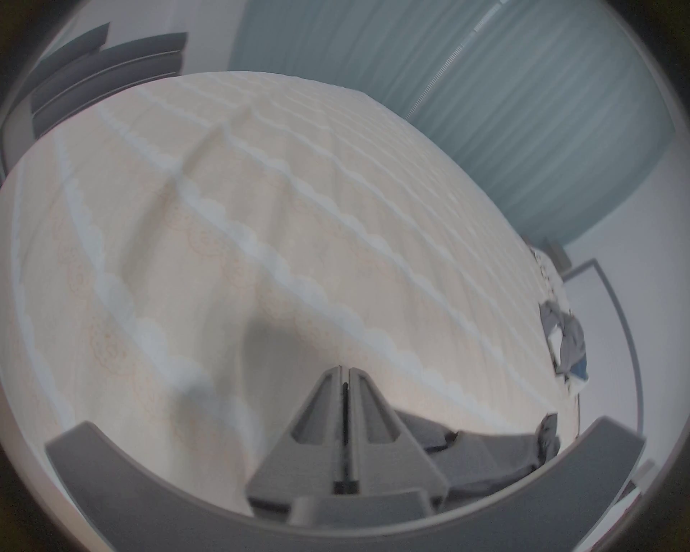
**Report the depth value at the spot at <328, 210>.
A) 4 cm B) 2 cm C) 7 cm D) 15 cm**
D)

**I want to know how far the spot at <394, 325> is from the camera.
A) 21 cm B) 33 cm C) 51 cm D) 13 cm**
D)

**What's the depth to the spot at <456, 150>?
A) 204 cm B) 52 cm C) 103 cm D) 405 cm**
C)

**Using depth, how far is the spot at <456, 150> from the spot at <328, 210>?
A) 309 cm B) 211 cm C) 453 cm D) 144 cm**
D)

